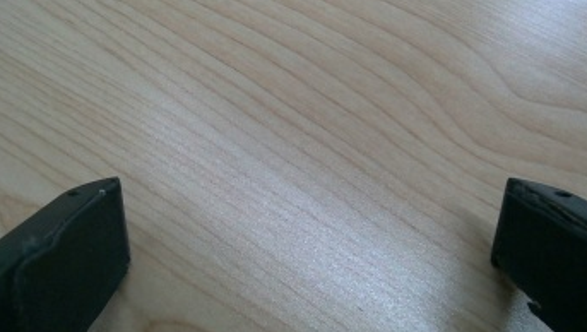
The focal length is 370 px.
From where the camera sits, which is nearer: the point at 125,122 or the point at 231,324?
the point at 231,324

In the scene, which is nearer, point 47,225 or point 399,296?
point 47,225

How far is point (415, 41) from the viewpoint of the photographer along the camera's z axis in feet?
0.44

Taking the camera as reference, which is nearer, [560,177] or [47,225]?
[47,225]

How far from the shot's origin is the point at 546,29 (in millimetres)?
139

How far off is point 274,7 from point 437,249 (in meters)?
0.10

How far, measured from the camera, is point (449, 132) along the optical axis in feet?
0.39

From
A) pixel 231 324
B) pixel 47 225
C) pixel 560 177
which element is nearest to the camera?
pixel 47 225

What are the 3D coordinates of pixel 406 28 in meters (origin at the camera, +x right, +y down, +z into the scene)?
(0.041, -0.050, 0.137)

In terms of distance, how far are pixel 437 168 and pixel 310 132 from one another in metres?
0.04

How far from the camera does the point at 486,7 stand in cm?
14.4

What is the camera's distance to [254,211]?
104 mm

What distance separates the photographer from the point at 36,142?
11.0cm

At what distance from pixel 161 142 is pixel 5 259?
6.3cm

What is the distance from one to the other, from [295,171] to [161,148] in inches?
1.62

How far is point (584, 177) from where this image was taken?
11.3 centimetres

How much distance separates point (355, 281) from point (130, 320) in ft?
0.19

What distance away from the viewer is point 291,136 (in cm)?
11.5

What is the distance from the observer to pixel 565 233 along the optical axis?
0.225 ft

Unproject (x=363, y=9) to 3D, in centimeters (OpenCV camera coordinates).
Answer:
(2.6, -5.9, 14.1)

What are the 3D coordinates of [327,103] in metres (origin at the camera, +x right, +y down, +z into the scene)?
(0.011, -0.020, 0.121)

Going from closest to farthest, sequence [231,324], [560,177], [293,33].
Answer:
[231,324] < [560,177] < [293,33]
